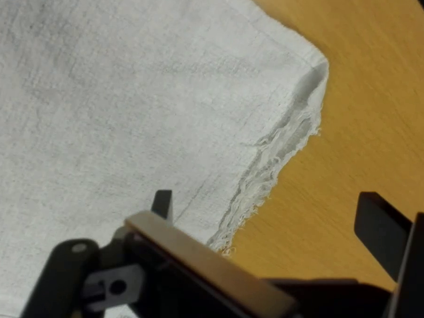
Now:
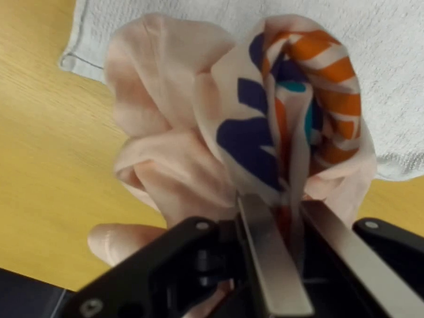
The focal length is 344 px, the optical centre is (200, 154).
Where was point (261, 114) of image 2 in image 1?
out of view
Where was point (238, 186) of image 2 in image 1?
moved
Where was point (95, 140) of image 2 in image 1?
out of view
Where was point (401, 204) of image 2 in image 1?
out of view
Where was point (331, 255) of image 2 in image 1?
on the gripper
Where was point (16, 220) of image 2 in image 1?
out of view
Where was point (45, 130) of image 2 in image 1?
out of view
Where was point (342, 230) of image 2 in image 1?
on the gripper
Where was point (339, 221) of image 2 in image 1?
on the gripper
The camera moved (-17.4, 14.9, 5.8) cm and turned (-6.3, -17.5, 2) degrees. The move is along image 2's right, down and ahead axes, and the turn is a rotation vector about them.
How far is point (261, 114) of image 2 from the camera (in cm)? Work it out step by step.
Same point in image 1: out of view, so can't triangulate
Estimated depth ~ 14.0 cm
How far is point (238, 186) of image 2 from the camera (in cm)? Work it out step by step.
Same point in image 1: it moved, so can't triangulate
Estimated depth ~ 14.2 cm
